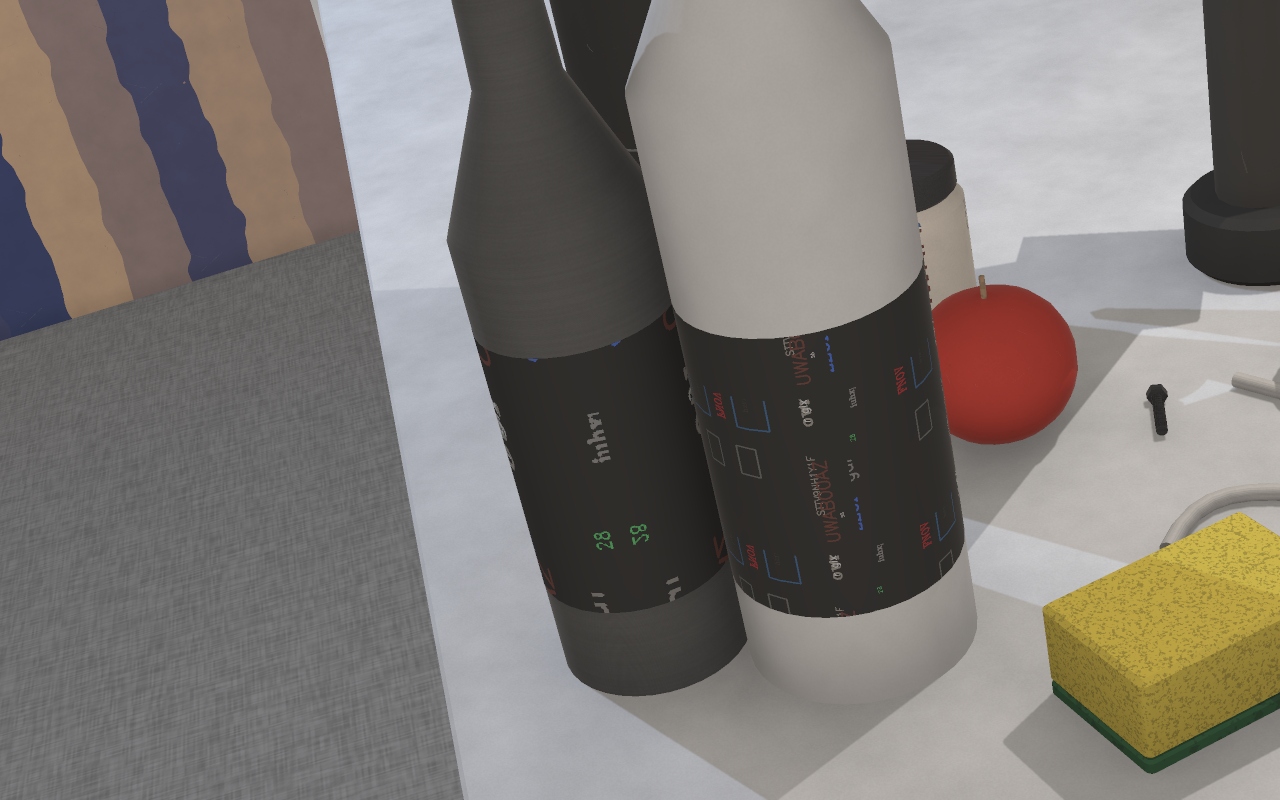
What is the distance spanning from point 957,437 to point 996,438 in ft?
0.11

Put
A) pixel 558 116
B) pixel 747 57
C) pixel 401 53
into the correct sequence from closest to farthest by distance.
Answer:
pixel 747 57, pixel 558 116, pixel 401 53

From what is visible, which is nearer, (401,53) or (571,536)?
(571,536)

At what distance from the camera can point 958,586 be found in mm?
701

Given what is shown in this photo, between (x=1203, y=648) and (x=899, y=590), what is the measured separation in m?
0.11

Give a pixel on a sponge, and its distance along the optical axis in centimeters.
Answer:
(1174,643), 63.3 centimeters

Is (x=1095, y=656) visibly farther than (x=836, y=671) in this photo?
No

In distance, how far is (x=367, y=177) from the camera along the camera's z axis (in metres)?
1.26

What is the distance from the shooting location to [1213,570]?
0.66m

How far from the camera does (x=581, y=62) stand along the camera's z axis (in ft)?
2.65

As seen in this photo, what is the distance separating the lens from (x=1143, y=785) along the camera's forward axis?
63.6cm

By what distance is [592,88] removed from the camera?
0.81 m

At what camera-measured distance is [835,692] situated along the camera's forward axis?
2.302ft

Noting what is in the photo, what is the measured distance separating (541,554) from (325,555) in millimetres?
1952

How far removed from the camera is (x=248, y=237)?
3.54 metres

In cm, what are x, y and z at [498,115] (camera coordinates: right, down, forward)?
(-4.7, -9.4, 63.7)

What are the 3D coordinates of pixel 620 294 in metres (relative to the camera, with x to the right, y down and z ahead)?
(-0.007, -0.036, 0.654)

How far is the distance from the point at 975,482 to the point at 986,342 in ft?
0.20
